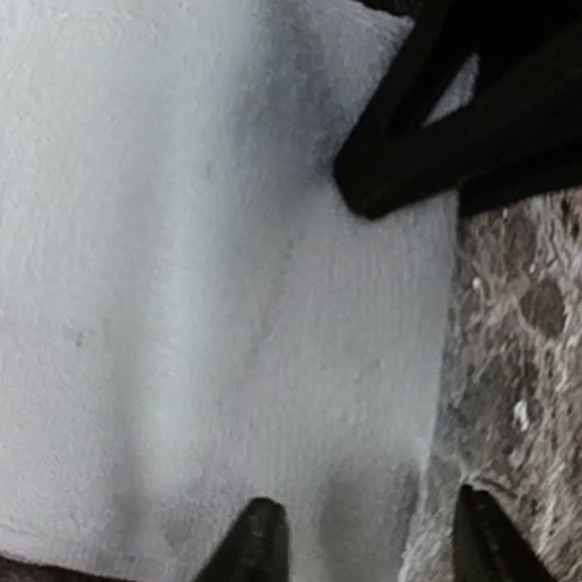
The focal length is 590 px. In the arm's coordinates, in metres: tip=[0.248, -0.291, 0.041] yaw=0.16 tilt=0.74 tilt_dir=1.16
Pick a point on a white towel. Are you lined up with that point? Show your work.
White towel: at (114, 321)
Going straight down, the gripper lands at: (323, 489)
Offset right in the image ≈ -0.041 m
Offset up in the image ≈ 0.035 m
Image right, in the arm's axes = (cos(yaw), sin(yaw)) = (cos(0.16), sin(0.16)) = (0.987, 0.159)
Image up, in the arm's axes = (-sin(yaw), cos(yaw)) = (-0.159, 0.987)
Move = offset right × image right + offset up × image up = -0.041 × (0.987, 0.159) + 0.035 × (-0.159, 0.987) = (-0.046, 0.028) m
Target = tip + move = (0.248, -0.291) + (-0.046, 0.028) = (0.202, -0.263) m
Length of the move = √((-0.046)² + 0.028²) = 0.054 m
Lined up (within 0.02 m)? 0.054 ≥ 0.02, so no
